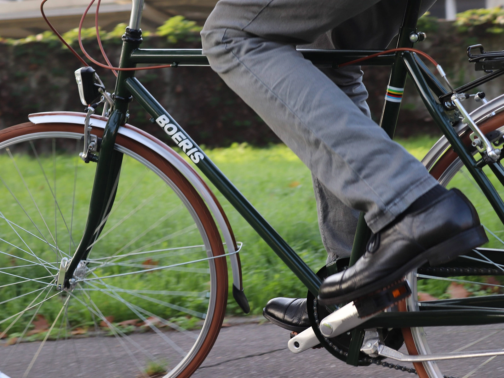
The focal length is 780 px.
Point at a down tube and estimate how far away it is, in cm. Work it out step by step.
Position in the image: (224, 185)
Opposite edges: (127, 79), (317, 294)
Span in pixels = √((317 − 127)² + (294 − 79)²) = 287 px
Actual span ≈ 60.6 cm
Depth = focal length × actual span ÷ span in pixels = 780 × 60.6 ÷ 287 = 164.7 cm
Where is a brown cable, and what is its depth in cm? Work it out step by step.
Position in the image: (387, 52)
Opposite edges: (337, 65), (429, 55)
Span in pixels = √((429 − 337)² + (65 − 55)²) = 93 px
Actual span ≈ 17.4 cm
Depth = focal length × actual span ÷ span in pixels = 780 × 17.4 ÷ 93 = 145.9 cm
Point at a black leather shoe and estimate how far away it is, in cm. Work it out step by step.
Position in the image: (409, 248)
Opposite edges: (318, 298), (474, 210)
Span in pixels = √((474 − 318)² + (298 − 210)²) = 179 px
Actual span ≈ 31.5 cm
Depth = focal length × actual span ÷ span in pixels = 780 × 31.5 ÷ 179 = 137.3 cm
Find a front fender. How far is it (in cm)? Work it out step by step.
Position in the image: (181, 167)
Opposite edges: (49, 111), (249, 306)
Span in pixels = √((249 − 49)² + (306 − 111)²) = 279 px
Actual span ≈ 59.5 cm
Depth = focal length × actual span ÷ span in pixels = 780 × 59.5 ÷ 279 = 166.3 cm
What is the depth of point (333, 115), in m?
1.391
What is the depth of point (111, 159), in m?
1.674
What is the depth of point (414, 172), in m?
1.367
